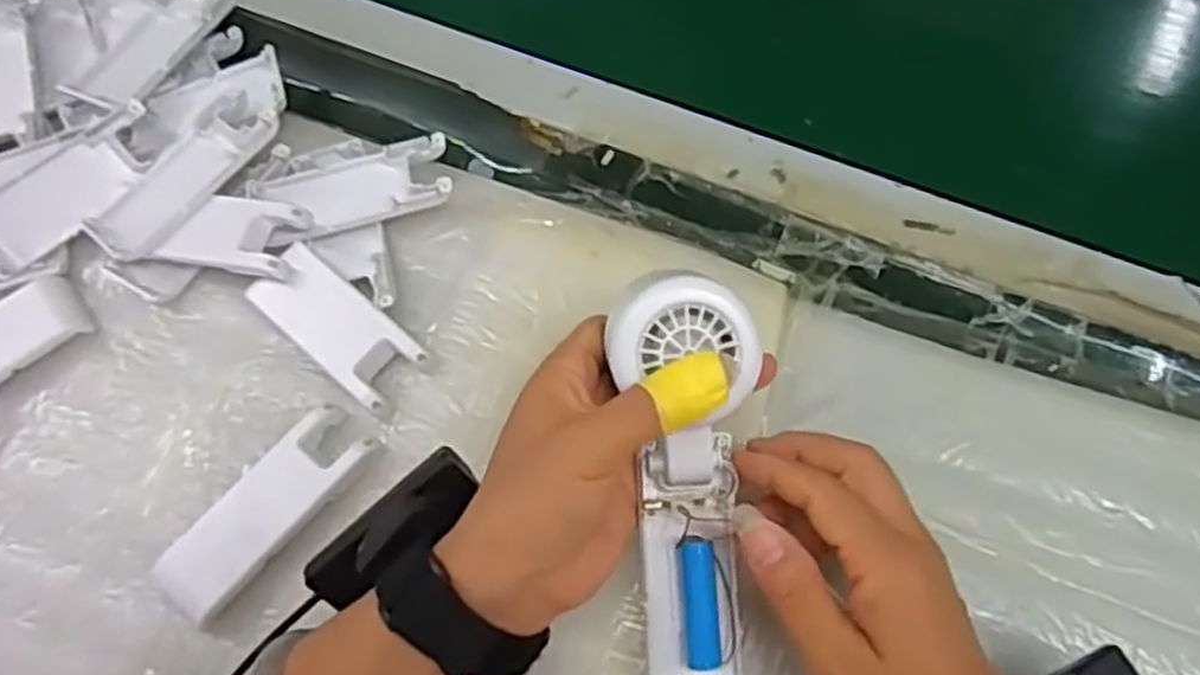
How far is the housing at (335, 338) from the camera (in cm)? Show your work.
Opposite edges: (249, 286), (382, 406)
Actual size ~ 8.8 cm
Apparent size = sqrt((382 - 249)**2 + (406 - 286)**2) = 179 px
Focal length ~ 880 px
Distance from the camera = focal length * actual size / apparent size = 880 * 8.8 / 179 = 43.3 cm
